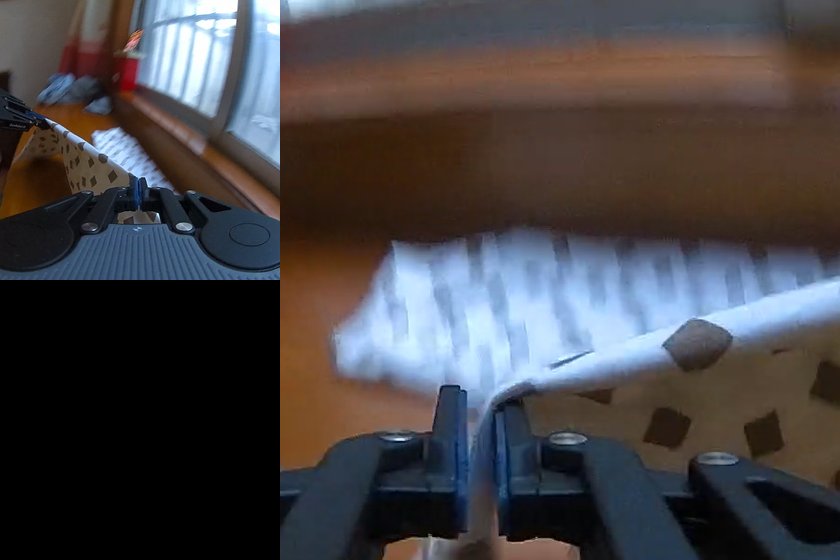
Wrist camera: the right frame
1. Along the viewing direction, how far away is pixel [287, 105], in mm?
491 millimeters
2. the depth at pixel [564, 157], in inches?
17.2 inches
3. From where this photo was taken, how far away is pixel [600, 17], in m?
0.492 meters
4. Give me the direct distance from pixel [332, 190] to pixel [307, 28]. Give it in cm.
17.5 centimeters
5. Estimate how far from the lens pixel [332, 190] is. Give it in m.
0.503 meters
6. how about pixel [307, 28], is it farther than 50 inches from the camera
no
